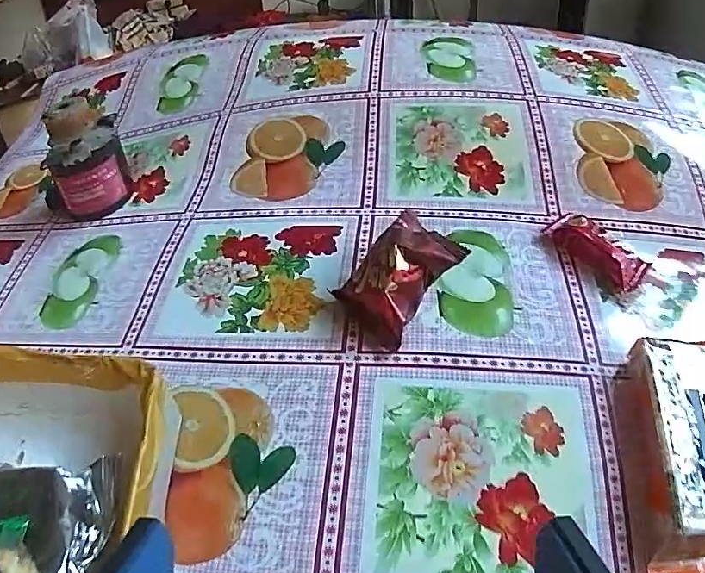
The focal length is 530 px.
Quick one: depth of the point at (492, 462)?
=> Maybe 20.9 cm.
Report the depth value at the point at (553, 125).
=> I'd say 36.5 cm.
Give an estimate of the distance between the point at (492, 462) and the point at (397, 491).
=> About 4.3 cm.
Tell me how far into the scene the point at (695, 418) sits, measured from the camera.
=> The point at (695, 418) sits about 19.6 cm away.
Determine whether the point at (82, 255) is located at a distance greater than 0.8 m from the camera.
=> no
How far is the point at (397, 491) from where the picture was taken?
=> Estimated at 20.1 cm.
